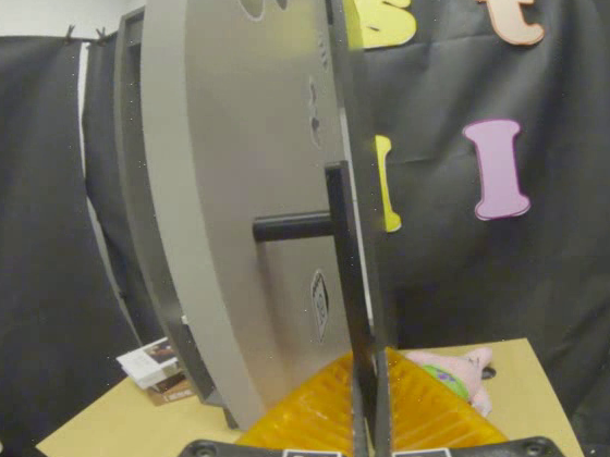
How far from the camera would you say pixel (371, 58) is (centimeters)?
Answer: The camera is 88.9 cm from pixel (371, 58).
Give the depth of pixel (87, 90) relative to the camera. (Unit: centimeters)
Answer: Somewhere near 112.9 cm.
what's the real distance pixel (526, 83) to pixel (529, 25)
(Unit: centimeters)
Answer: Straight line: 22.4 cm.
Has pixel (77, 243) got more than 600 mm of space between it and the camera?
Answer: Yes.
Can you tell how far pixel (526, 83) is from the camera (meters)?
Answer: Pixel (526, 83) sits about 0.768 m away.
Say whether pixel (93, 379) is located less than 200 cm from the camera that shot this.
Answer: Yes.
